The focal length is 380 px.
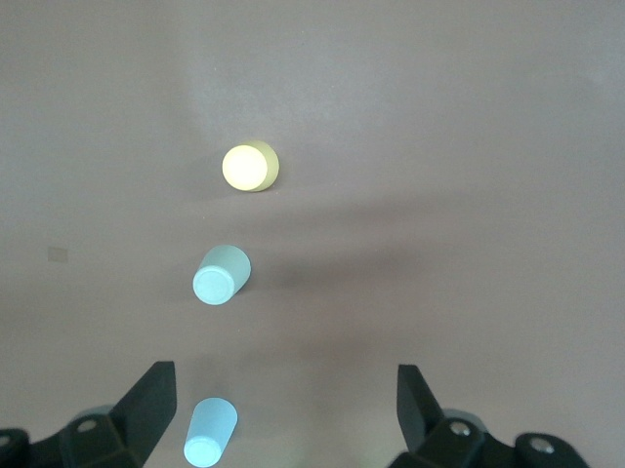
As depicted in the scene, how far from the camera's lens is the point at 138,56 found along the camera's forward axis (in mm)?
519

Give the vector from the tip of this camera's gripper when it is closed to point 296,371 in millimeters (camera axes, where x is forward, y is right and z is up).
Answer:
(464, -20, -168)

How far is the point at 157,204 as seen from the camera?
1.853 feet

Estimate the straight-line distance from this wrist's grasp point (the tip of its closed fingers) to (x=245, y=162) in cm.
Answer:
35.2

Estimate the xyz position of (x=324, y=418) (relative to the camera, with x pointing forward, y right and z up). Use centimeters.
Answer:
(64.8, 1.7, -31.6)

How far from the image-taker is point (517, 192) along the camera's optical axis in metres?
0.566

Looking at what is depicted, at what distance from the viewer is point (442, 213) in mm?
572

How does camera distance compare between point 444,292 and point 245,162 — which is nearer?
point 245,162

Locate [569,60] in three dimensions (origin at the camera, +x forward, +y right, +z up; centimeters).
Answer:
(52.7, 35.9, 24.6)

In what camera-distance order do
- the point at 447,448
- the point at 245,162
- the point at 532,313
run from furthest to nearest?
1. the point at 532,313
2. the point at 245,162
3. the point at 447,448

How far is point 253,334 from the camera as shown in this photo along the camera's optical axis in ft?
2.009

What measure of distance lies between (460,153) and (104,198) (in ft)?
1.749

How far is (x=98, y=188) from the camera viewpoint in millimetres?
558

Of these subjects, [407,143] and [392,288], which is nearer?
[407,143]

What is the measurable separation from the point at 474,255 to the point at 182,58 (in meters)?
0.518

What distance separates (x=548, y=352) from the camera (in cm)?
62.5

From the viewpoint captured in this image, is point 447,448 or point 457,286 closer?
point 447,448

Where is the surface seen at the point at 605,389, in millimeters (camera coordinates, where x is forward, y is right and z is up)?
(642, 498, -264)

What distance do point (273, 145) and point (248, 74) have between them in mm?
103

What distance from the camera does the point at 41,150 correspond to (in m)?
0.545

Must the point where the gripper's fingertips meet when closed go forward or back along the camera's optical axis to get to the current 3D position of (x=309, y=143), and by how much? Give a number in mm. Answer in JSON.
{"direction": "forward", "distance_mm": 385}

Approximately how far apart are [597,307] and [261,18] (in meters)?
0.681

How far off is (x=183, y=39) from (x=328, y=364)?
1.759 ft

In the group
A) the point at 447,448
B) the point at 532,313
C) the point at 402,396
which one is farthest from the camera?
the point at 532,313

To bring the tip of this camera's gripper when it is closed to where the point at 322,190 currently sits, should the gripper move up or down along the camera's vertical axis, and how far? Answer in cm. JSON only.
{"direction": "up", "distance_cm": 12.7}

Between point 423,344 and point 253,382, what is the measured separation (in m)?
0.289

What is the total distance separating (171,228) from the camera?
0.573 meters
